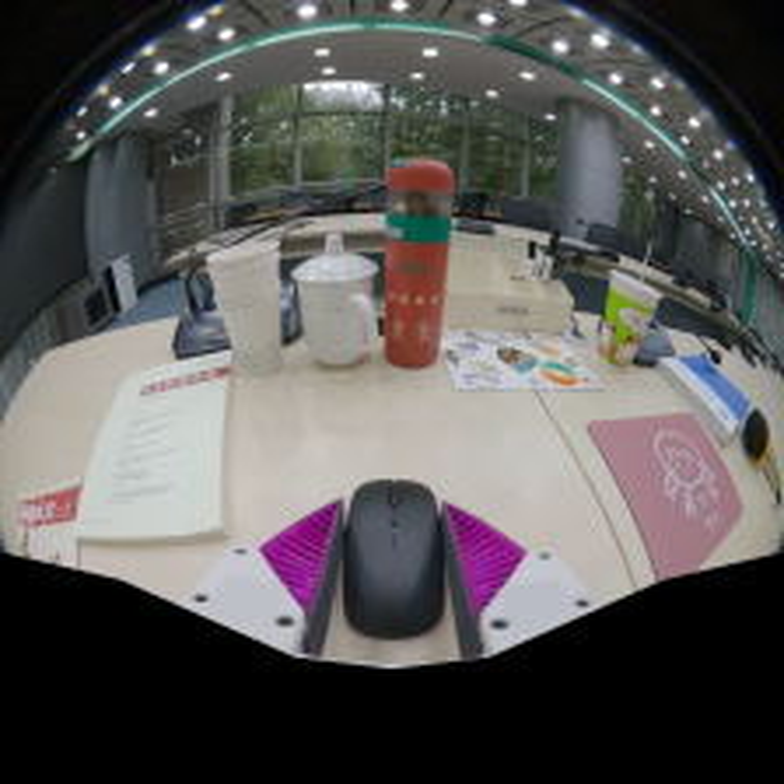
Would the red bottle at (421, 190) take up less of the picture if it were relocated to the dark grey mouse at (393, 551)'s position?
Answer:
no
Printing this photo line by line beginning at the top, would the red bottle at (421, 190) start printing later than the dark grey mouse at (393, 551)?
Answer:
no
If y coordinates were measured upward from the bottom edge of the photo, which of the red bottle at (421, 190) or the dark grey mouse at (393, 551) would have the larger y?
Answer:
the red bottle
